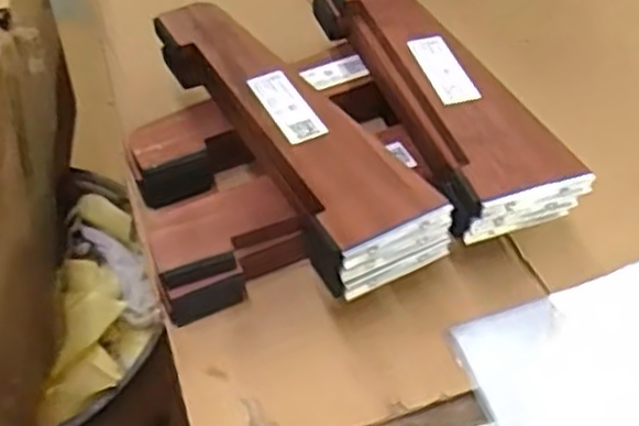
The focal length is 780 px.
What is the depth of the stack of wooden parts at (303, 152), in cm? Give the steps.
Opposite edges: (205, 4), (404, 277)
Physical size ≈ 25.6 cm
Size in pixels = √((404 − 205)² + (277 − 4)²) = 338 px
Depth = focal length × physical size / size in pixels = 780 × 25.6 / 338 = 59.1 cm
